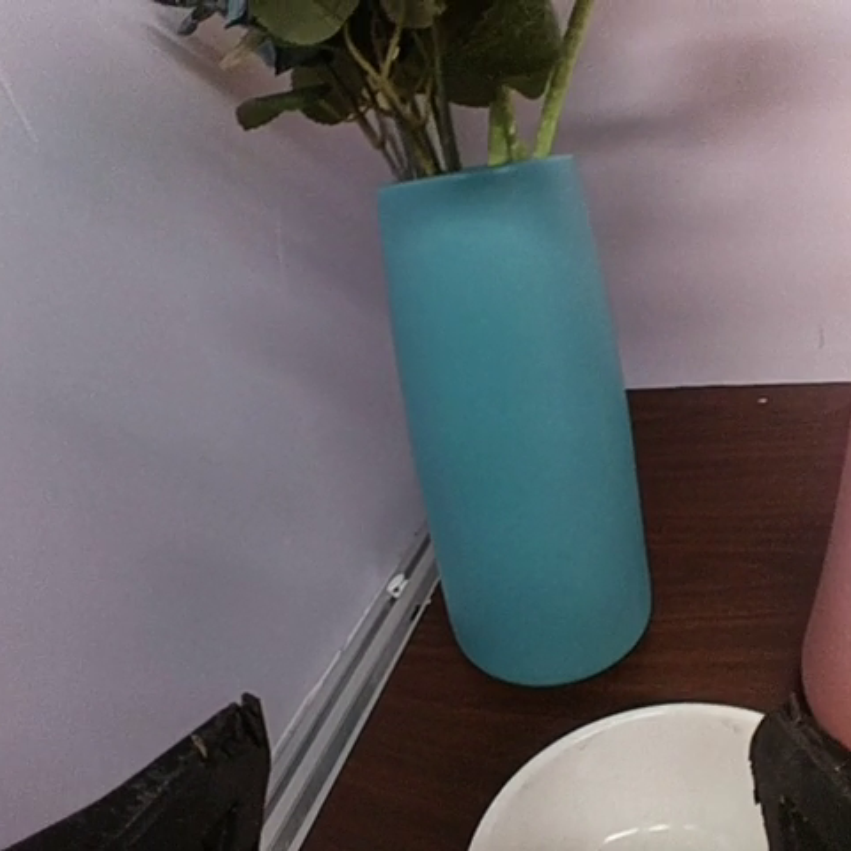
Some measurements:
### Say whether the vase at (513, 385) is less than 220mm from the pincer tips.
yes

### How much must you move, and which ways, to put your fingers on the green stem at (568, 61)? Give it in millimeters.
right by 20mm; up by 135mm; forward by 168mm

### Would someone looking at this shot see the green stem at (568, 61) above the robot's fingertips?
yes

